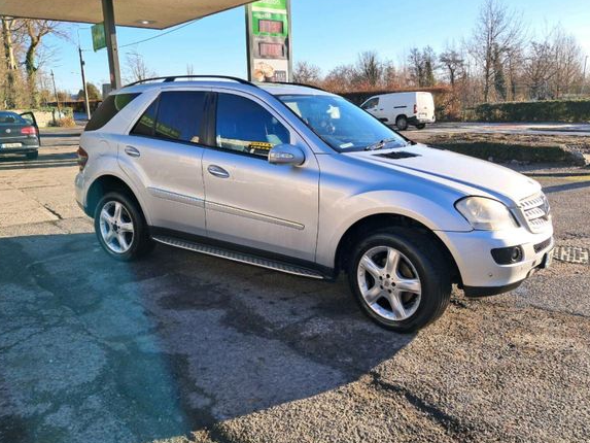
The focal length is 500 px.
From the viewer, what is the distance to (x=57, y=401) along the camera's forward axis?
285 cm

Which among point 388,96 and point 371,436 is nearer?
point 371,436

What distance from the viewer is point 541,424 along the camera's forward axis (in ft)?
8.43

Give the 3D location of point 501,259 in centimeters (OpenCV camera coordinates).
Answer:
(136, 25, 330)

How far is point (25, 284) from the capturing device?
15.4 ft

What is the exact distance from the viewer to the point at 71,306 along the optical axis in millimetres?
4198

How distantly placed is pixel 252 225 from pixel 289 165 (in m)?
0.62

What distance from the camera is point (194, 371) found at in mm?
3169

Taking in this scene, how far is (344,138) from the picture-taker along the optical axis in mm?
4259

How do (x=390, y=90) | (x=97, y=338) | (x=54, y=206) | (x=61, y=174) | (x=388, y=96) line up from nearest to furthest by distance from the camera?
(x=97, y=338) → (x=54, y=206) → (x=61, y=174) → (x=388, y=96) → (x=390, y=90)

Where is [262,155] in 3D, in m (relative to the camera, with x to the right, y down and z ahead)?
(-0.27, -0.55, 4.18)

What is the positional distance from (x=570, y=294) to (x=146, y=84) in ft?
14.9

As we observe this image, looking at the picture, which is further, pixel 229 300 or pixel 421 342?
pixel 229 300

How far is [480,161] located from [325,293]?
5.85 feet

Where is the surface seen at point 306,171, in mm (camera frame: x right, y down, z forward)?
(88, -387, 3884)

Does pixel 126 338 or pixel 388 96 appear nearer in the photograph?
pixel 126 338

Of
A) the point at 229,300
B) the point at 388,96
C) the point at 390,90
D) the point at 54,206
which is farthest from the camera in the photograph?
the point at 390,90

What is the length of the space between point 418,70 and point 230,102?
2233 inches

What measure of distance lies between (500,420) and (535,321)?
4.63 feet

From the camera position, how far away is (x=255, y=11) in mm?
13424

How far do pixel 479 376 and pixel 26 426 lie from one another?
255cm

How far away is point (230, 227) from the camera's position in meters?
4.38

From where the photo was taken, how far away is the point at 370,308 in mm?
3736
